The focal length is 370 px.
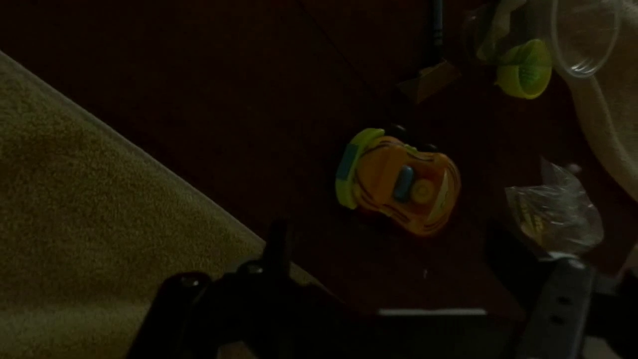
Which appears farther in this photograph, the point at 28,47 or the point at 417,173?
the point at 417,173

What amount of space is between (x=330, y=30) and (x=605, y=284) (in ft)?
0.862

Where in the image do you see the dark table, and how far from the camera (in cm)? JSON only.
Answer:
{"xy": [214, 99], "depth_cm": 27.2}

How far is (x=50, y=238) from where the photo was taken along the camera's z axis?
234 mm

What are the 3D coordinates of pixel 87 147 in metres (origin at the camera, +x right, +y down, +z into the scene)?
(-0.151, -0.022, 0.236)

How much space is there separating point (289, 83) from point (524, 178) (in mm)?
341

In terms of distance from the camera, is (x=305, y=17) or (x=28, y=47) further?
(x=305, y=17)

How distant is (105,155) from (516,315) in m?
0.543

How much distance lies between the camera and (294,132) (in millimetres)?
308

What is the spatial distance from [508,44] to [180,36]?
299 millimetres

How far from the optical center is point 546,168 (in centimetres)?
46.7

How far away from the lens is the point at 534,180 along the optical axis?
478 mm

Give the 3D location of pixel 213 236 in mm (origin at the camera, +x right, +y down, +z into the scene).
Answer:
(-84, 42, 284)

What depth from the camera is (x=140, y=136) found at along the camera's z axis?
0.253 m

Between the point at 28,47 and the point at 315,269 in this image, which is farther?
the point at 315,269

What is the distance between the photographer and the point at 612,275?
2.076 ft

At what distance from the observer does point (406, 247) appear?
394 mm

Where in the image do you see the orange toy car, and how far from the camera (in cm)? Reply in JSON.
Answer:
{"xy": [393, 182], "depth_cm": 28.8}

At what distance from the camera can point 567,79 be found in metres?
0.470
